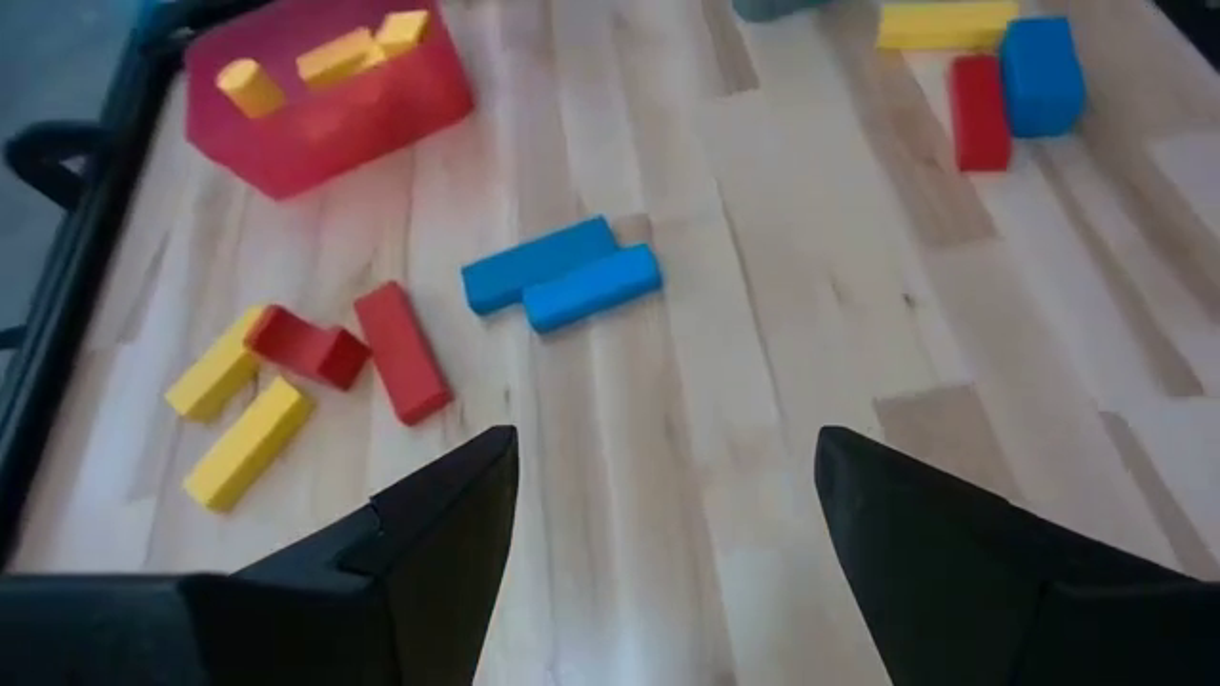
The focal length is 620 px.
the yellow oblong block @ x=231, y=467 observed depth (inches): 13.1
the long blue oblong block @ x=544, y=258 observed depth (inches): 14.0
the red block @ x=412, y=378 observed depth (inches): 13.3
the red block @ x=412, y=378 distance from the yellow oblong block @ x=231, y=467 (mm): 110
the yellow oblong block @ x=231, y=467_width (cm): 3.0
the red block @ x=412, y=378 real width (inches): 1.3
